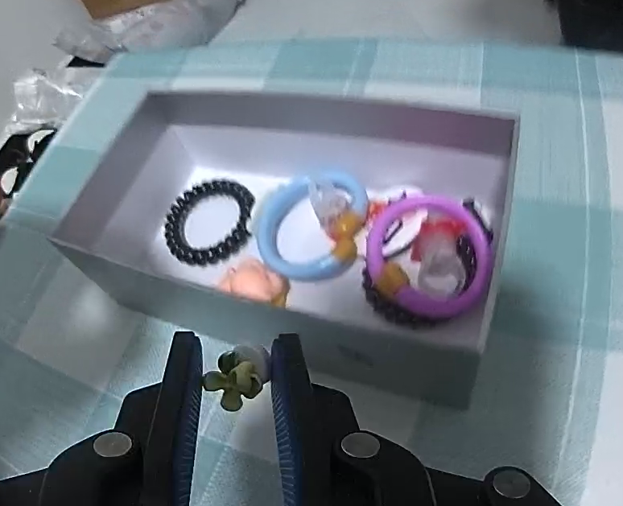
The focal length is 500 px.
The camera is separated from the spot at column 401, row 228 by 8.3 inches.
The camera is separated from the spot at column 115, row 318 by 9.5 inches.
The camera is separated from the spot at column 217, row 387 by 4.7 inches.
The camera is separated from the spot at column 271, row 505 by 7.0 inches.
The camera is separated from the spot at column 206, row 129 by 9.8 inches.
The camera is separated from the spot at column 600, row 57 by 10.1 inches.
